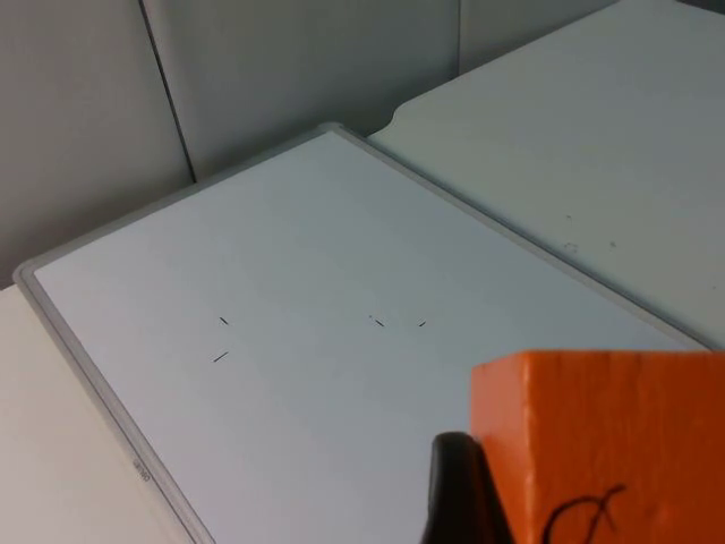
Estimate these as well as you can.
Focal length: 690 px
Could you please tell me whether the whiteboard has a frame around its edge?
Yes, a grey one.

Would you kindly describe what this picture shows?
A white board with a grey frame and a few short dark marks lies on a pale surface beside grey panels, with an orange block and a dark gripper-like part close to the camera at the lower right.

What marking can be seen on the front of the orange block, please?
It has a dark, curved, looping line drawn on it.

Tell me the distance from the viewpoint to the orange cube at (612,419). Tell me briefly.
The depth is 8.6cm.

